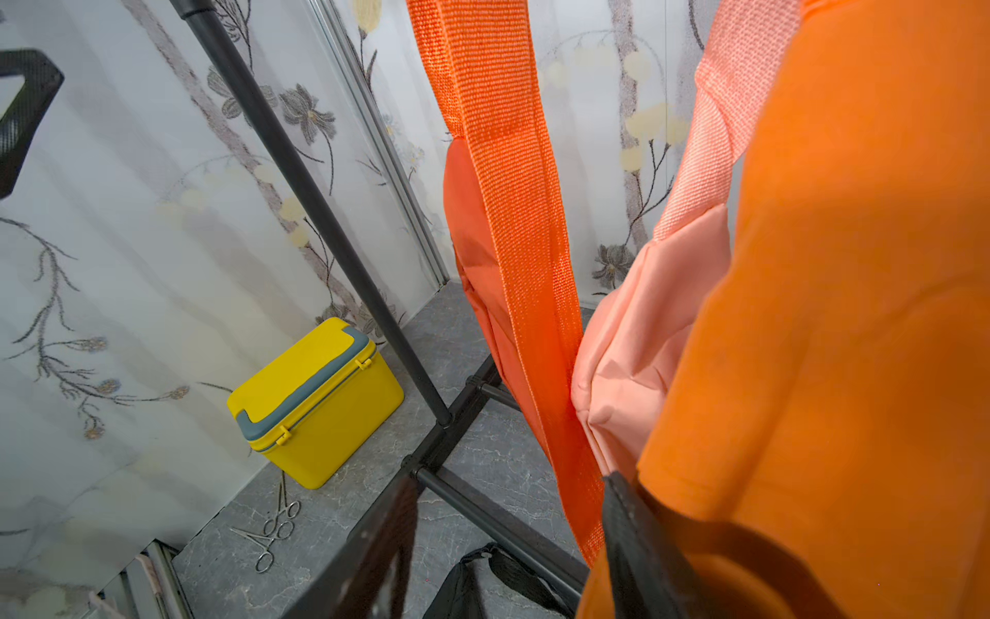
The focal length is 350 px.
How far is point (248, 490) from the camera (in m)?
0.63
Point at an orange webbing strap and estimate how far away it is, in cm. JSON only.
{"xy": [503, 112], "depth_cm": 13.9}
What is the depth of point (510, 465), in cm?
52.2
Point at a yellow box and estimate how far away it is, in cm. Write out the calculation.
Location: (311, 407)
Edges: (281, 354), (355, 450)
Span in pixels = √((355 - 281)² + (450 - 354)²) = 121 px
True span ≈ 20.4 cm
Distance = focal length × true span / span in pixels = 350 × 20.4 / 121 = 59.0 cm
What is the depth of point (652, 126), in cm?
50.8
